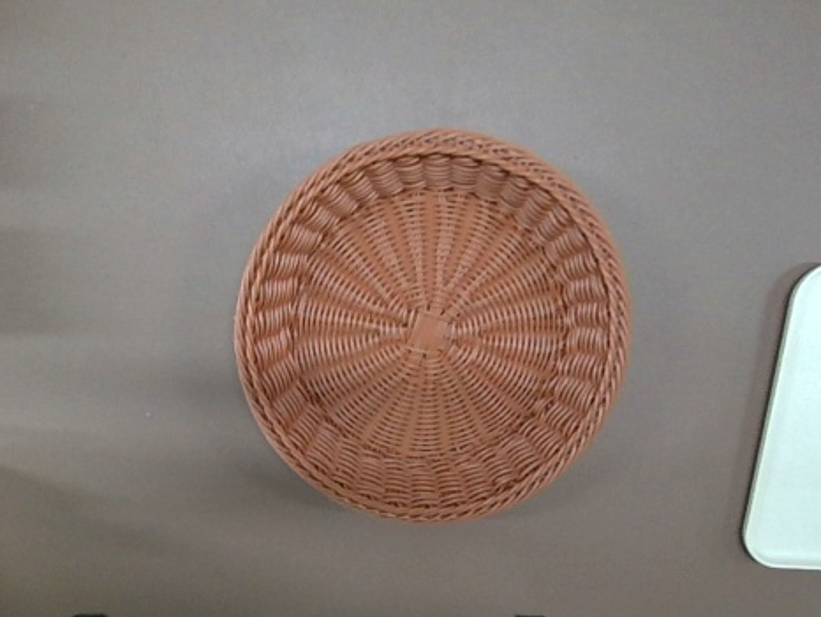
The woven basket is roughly 11.4 in across.
